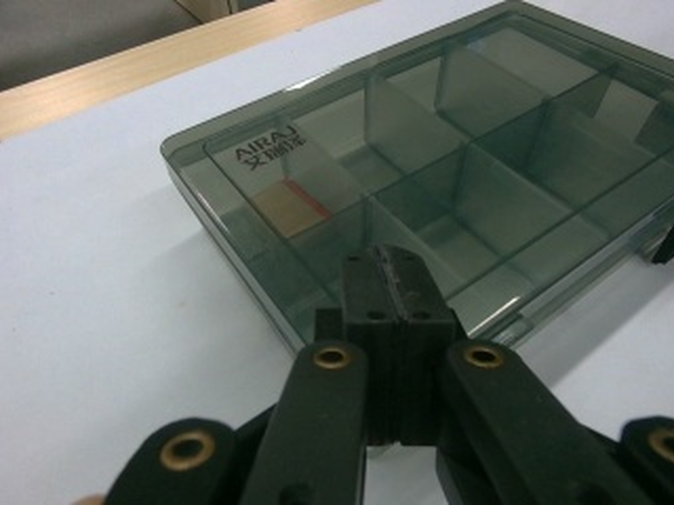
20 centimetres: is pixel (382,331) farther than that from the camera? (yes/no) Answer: No
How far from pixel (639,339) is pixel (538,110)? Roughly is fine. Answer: 10 centimetres
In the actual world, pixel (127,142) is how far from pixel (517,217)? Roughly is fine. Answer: 21 centimetres
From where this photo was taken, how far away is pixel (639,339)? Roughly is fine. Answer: 17 centimetres
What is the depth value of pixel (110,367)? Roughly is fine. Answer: 17 centimetres
